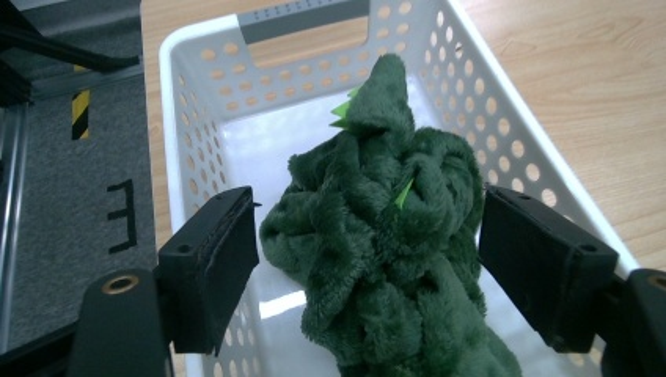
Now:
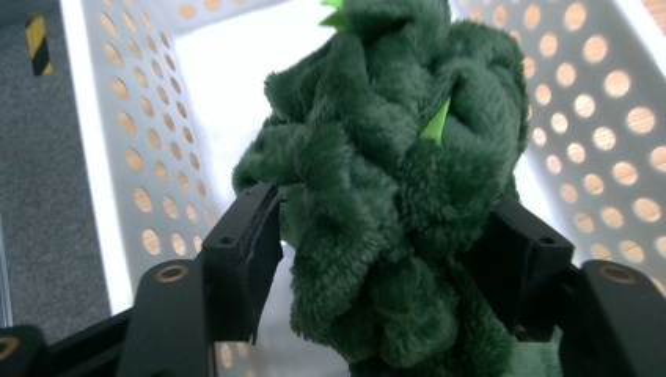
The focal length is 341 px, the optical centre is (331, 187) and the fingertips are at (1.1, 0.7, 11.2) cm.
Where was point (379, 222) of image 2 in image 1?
[362, 253]
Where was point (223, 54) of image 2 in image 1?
[255, 137]
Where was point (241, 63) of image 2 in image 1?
[268, 145]
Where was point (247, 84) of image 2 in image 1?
[272, 160]
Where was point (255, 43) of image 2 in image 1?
[279, 131]
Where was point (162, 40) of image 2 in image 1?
[212, 125]
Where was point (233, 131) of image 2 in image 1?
[259, 195]
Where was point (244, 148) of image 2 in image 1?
[270, 208]
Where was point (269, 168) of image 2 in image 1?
[289, 222]
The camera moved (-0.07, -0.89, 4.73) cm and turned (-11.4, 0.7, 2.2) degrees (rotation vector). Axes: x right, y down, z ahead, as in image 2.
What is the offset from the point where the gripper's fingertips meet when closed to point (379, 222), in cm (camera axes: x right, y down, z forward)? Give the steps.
Same point in image 1: (362, 253)
Lens distortion: small
With the camera's turn undone = (362, 253) rotated by (11.4, -0.7, -2.2) degrees = (358, 183)
Disparity in y = 183 - 222 = -39 px
Pixels from centre = 183 - 187 = -4 px
Depth = (focal length · move down - pixels from centre · move ahead) / disparity = (341 · (-0.89) - (-4) · 4.73) / (-39) = (-303.49 - (-18.92)) / (-39) = -284.57 / (-39) = 7.3 cm
Right of the camera = (x - centre x) · depth / focal length = (379 - 331) · 7.3 / 341 = 1.0 cm
Down from the camera = (y - centre y) · depth / focal length = (222 - 187) · 7.3 / 341 = 0.7 cm
From the fingertips = (right, down, depth) - fingertips = (1.0, 0.7, 7.3) - (1.1, 0.7, 11.2) = (-0.1, 0.0, -3.9) cm
Between the fingers? maybe
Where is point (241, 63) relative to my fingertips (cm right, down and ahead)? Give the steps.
Same point in image 1: (268, 145)
Lens distortion: small
With the camera's turn undone = (268, 145) rotated by (11.4, -0.7, -2.2) degrees = (258, 76)
Disparity in x = 258 - 241 = 17 px
Pixels from centre = 258 - 331 = -73 px
Depth = (focal length · move right - pixels from centre · move ahead) / disparity = (341 · (-0.07) - (-73) · 4.73) / 17 = (-23.87 - (-345.29)) / 17 = 321.42 / 17 = 18.9 cm
Right of the camera = (x - centre x) · depth / focal length = (241 - 331) · 18.9 / 341 = -5.0 cm
Down from the camera = (y - centre y) · depth / focal length = (63 - 187) · 18.9 / 341 = -6.9 cm
From the fingertips = (right, down, depth) - fingertips = (-5.0, -6.9, 18.9) - (1.1, 0.7, 11.2) = (-6.1, -7.6, 7.7) cm
Between the fingers? no
